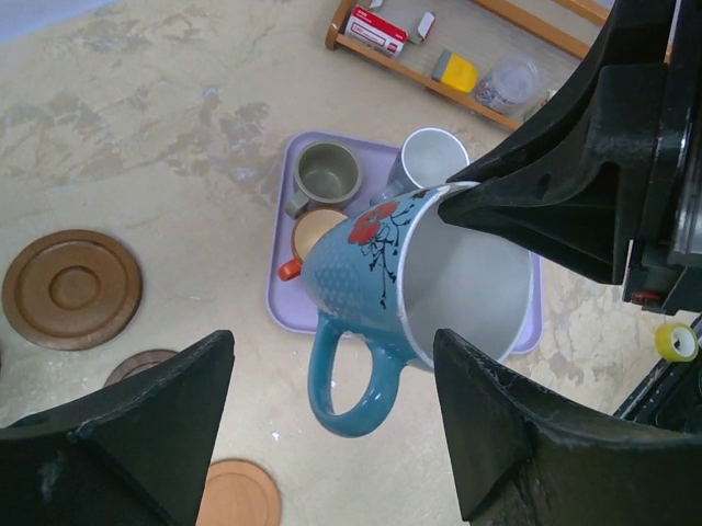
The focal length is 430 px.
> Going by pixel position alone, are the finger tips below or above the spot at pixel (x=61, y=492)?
Above
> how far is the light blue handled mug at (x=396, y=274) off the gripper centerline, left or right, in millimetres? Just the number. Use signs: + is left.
-23
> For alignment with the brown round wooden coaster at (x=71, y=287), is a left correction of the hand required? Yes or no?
Yes
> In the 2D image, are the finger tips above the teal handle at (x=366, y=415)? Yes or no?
Yes
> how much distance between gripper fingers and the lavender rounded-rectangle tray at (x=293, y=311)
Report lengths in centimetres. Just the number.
28.3
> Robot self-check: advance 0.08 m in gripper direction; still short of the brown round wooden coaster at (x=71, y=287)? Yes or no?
Yes
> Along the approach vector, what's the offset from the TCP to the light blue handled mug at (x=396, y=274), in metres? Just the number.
0.020
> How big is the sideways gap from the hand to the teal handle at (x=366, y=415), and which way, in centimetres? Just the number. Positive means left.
-1.2
